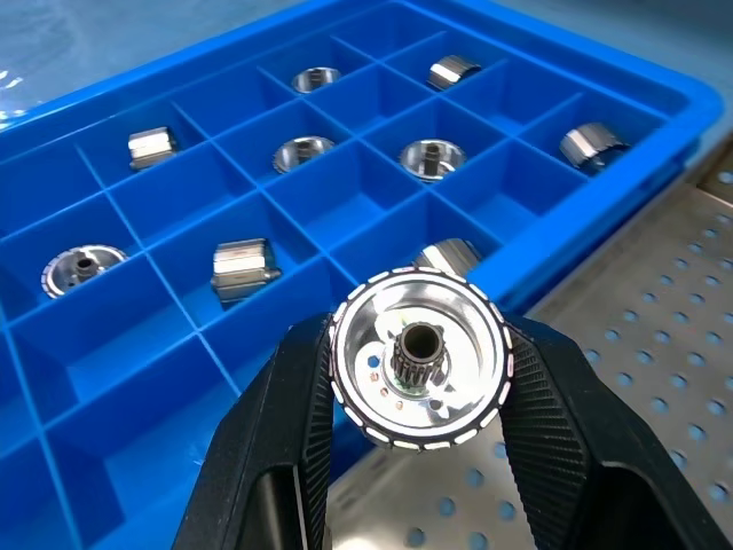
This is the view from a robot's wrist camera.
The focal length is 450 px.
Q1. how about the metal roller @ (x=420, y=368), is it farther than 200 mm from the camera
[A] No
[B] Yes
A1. A

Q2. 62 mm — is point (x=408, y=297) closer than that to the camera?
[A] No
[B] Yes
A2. A

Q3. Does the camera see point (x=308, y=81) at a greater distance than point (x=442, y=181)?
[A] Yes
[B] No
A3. A

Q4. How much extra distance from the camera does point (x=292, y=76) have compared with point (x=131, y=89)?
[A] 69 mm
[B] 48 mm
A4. B

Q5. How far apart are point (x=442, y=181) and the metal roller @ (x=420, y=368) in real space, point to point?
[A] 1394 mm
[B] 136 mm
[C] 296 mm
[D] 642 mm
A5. B

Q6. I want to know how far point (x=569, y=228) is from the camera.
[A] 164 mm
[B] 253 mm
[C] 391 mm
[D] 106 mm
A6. A

